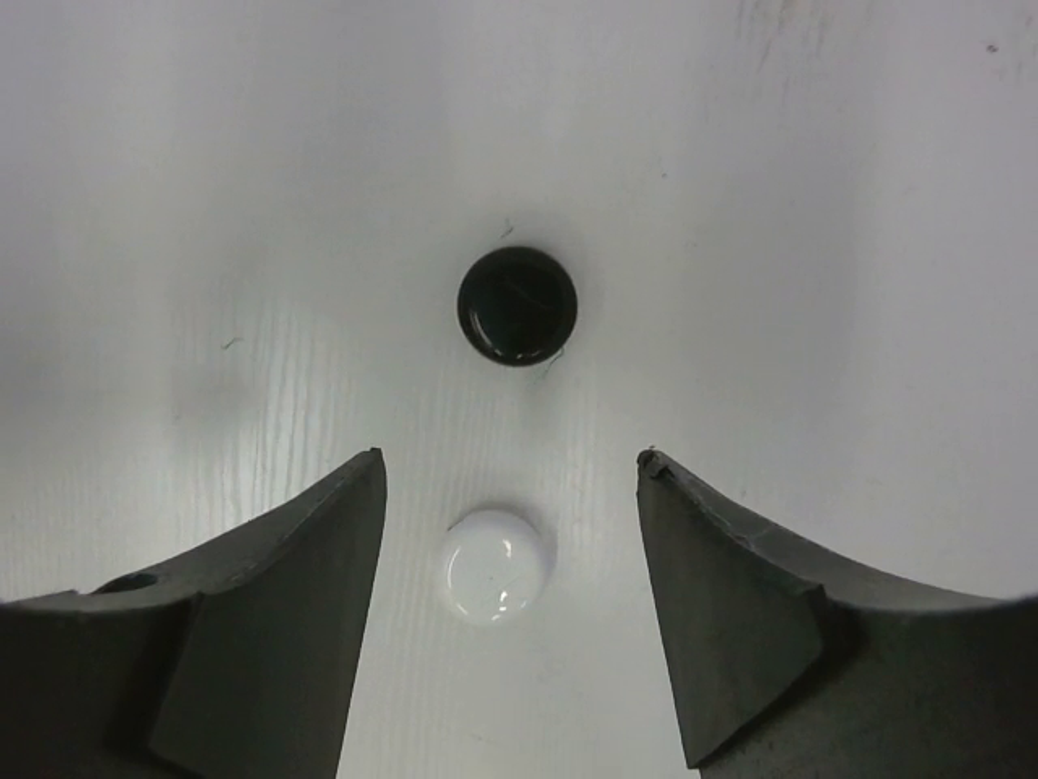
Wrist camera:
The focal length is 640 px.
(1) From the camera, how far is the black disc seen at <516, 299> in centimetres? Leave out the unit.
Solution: 25.3
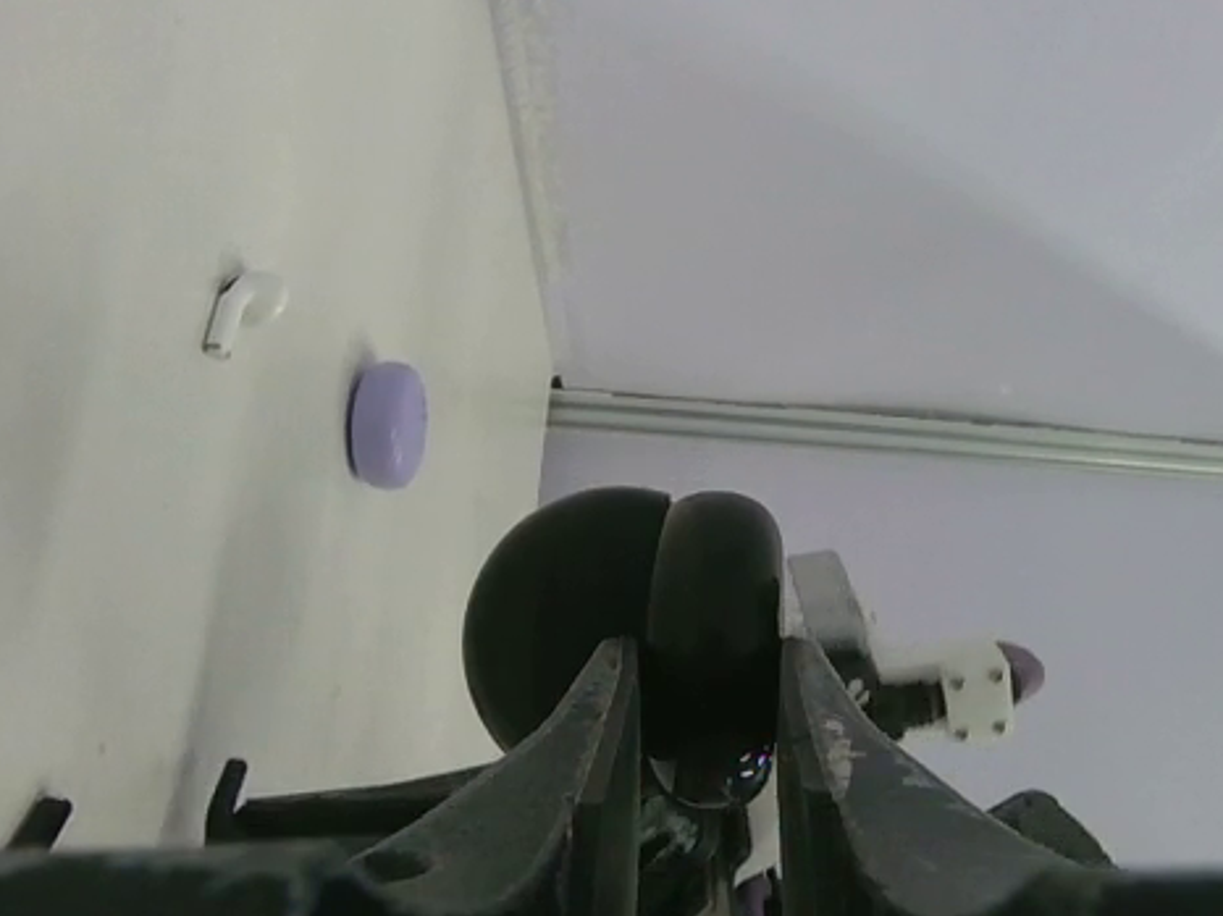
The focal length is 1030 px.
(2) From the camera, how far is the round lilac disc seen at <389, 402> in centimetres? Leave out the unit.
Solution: 38.0
